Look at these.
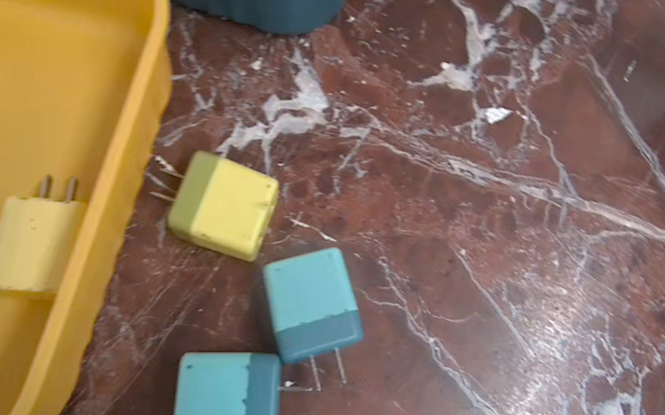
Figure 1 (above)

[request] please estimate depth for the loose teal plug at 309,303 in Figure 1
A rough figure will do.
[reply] Maybe 24 centimeters.
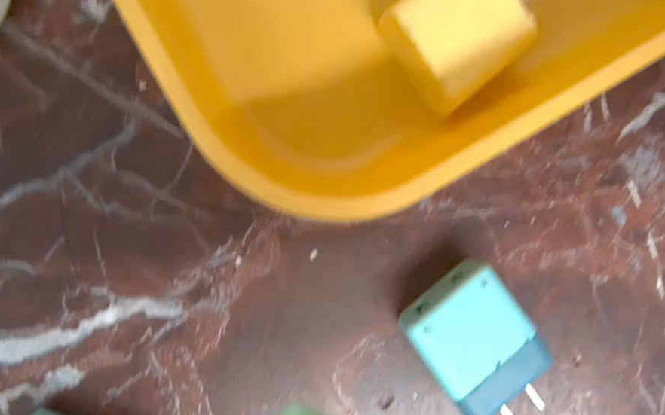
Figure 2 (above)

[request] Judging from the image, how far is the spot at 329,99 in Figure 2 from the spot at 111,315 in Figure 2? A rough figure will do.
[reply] About 12 centimeters.
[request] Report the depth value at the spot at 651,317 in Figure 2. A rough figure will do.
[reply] 22 centimeters.
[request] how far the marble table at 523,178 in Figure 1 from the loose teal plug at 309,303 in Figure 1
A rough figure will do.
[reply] I'd say 15 centimeters.
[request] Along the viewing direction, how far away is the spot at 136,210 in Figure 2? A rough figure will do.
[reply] Looks like 20 centimeters.
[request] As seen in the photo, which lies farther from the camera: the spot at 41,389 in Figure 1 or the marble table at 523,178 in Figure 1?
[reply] The marble table at 523,178 in Figure 1 is the more distant one.
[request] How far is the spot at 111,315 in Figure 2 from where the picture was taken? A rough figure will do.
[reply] Maybe 20 centimeters.
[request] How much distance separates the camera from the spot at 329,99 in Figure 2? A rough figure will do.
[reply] I'd say 20 centimeters.
